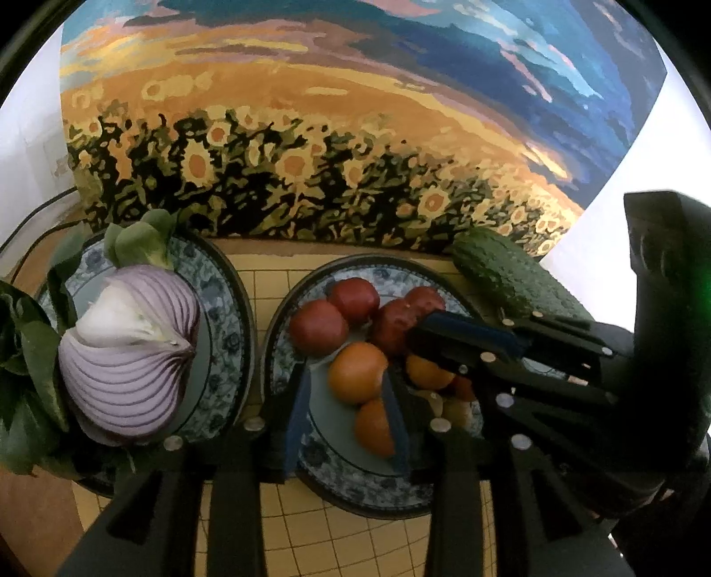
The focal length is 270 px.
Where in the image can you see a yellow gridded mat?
[355, 546]

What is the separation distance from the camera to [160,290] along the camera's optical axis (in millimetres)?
111

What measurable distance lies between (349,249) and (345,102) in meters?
0.121

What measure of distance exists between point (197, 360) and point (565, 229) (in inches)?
15.47

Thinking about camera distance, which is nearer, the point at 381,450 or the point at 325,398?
the point at 381,450

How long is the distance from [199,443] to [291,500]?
0.086 metres

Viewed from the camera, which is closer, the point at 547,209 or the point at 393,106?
the point at 393,106

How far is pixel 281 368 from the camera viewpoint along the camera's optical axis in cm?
14.2

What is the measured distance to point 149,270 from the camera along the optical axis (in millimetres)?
111

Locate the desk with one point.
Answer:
(35, 510)

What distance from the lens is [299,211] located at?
7.26 inches

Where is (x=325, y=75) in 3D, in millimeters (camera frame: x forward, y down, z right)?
(106, -120, -10)

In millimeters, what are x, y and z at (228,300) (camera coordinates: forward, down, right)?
(151, -1, -68)

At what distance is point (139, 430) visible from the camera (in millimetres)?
75

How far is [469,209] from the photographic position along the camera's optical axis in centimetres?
20.8

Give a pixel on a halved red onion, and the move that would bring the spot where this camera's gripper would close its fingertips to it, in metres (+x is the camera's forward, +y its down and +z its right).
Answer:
(129, 363), offset (-0.046, -0.010, -0.088)

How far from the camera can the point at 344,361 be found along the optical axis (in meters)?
0.140

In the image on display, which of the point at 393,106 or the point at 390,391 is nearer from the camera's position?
the point at 390,391

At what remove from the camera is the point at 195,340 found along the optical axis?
0.380 feet

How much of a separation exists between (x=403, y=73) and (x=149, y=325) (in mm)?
175
